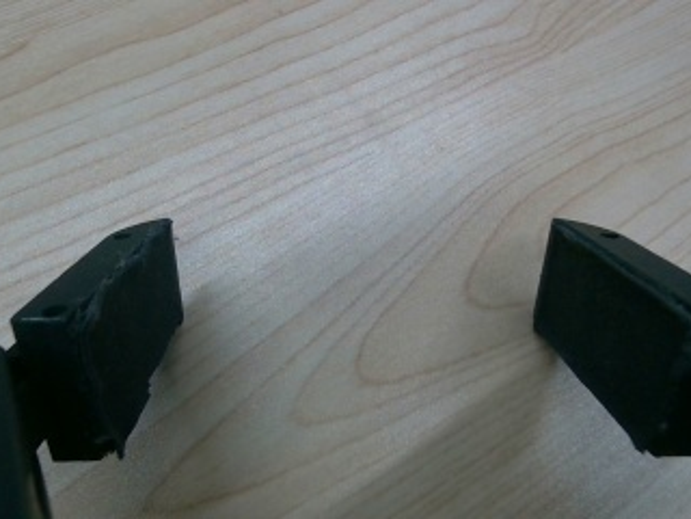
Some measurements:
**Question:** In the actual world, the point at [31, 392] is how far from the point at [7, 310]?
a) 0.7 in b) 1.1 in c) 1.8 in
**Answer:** c)

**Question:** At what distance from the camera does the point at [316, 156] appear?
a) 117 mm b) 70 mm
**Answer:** a)

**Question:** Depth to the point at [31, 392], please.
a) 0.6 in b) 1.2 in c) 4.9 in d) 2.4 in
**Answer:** d)

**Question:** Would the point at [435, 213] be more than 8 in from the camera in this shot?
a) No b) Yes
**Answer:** a)

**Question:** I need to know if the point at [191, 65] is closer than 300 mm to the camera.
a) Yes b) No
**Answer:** a)

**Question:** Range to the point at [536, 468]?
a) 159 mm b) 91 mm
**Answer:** b)

